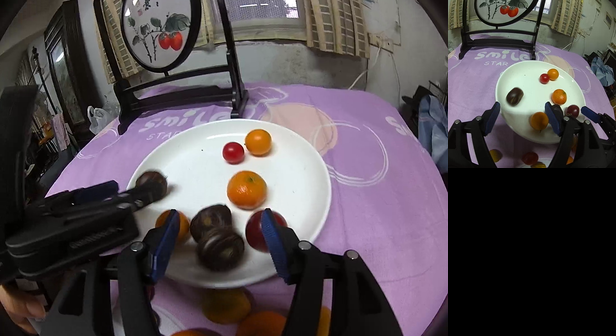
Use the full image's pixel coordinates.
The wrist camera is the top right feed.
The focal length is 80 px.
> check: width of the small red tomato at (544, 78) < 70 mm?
yes
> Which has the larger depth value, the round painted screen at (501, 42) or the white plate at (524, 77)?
Of the round painted screen at (501, 42) and the white plate at (524, 77), the one sitting further away is the round painted screen.
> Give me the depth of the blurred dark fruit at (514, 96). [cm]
The depth of the blurred dark fruit at (514, 96) is 15.7 cm.
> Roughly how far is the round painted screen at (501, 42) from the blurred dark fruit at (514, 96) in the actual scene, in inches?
The blurred dark fruit at (514, 96) lies at a distance from the round painted screen at (501, 42) of about 11.0 in.
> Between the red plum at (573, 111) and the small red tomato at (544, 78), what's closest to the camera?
Between the red plum at (573, 111) and the small red tomato at (544, 78), the one that comes first in depth is the red plum.
